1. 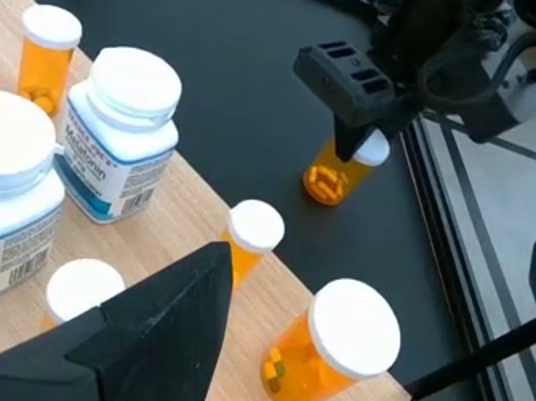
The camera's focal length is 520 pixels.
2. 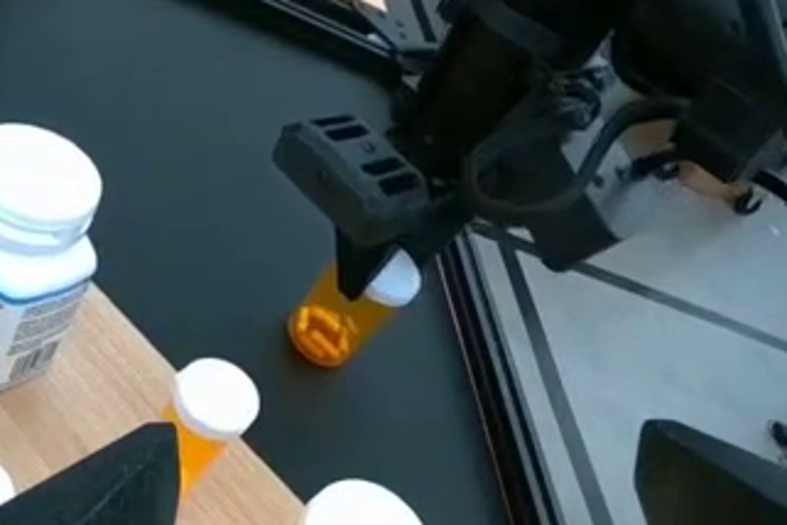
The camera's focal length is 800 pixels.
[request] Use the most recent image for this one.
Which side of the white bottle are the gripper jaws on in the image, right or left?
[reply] Right
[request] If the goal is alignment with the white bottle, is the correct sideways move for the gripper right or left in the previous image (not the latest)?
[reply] Left
